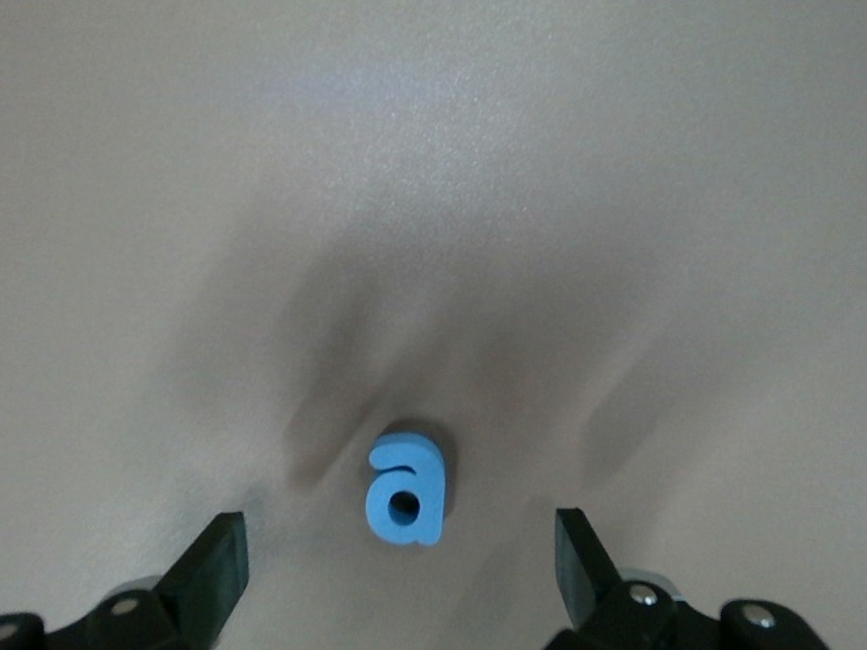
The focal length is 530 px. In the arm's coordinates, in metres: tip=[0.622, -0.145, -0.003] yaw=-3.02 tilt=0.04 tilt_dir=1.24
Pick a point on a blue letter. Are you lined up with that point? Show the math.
Blue letter: pixel (408, 490)
Going straight down, the gripper lands at: (402, 517)
Error right in the picture ≈ 0.002 m
Error up in the picture ≈ 0.007 m
Picture right, in the arm's axes = (cos(yaw), sin(yaw)) = (cos(-3.02), sin(-3.02)) = (-0.993, -0.121)
Picture up, in the arm's axes = (-sin(yaw), cos(yaw)) = (0.121, -0.993)
Move = error right × picture right + error up × picture up = 0.002 × (-0.993, -0.121) + 0.007 × (0.121, -0.993) = (-0.001, -0.007) m
New position = tip + move = (0.622, -0.145) + (-0.001, -0.007) = (0.621, -0.152) m
Length of the move = √((-0.001)² + (-0.007)²) = 0.007 m
Lined up (within 0.02 m)? 0.007 < 0.02, so yes
